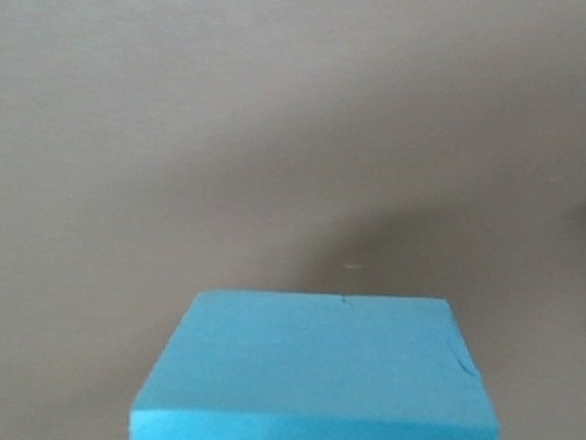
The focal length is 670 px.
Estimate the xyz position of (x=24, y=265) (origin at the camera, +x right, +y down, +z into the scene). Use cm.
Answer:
(-11.8, 2.0, 30.7)

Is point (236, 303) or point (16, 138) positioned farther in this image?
point (16, 138)

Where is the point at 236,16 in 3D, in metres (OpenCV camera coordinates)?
(-0.023, -0.085, 0.281)

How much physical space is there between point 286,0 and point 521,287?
0.560 ft

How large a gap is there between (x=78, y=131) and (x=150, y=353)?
10.6cm

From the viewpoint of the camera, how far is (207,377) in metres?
0.13

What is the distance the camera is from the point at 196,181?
29.8 cm

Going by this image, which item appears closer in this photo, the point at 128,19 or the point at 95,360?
the point at 128,19

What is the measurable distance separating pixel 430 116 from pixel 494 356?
12.3 centimetres

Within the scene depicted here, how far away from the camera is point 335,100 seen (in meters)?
0.29

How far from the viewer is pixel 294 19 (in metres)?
0.28

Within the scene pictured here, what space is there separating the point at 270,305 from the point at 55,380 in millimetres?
196

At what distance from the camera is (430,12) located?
0.28m

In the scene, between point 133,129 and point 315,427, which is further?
point 133,129

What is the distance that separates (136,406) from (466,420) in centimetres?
5.7

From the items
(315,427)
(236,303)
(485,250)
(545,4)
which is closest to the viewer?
(315,427)

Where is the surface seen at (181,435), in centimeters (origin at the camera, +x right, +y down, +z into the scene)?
(-1.8, 3.6, 11.4)

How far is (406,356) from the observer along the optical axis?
0.14m

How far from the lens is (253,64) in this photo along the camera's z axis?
286mm

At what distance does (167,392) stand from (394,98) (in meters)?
0.20

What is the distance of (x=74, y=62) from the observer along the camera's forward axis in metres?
0.28

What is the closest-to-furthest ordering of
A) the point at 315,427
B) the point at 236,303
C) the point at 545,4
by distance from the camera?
the point at 315,427, the point at 236,303, the point at 545,4

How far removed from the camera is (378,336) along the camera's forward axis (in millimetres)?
149
